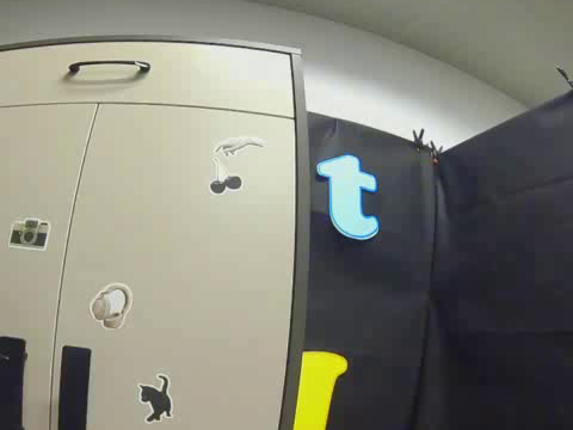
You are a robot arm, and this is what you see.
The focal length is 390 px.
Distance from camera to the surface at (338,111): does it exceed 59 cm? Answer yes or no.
Yes
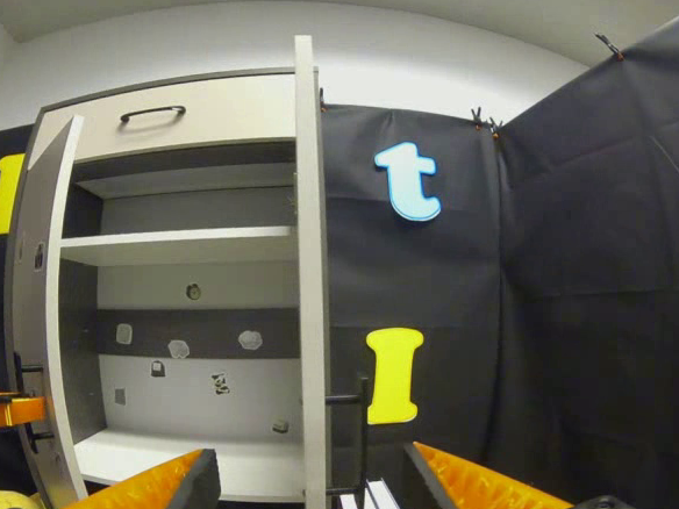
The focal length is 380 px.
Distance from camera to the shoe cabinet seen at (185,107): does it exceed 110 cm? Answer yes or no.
No
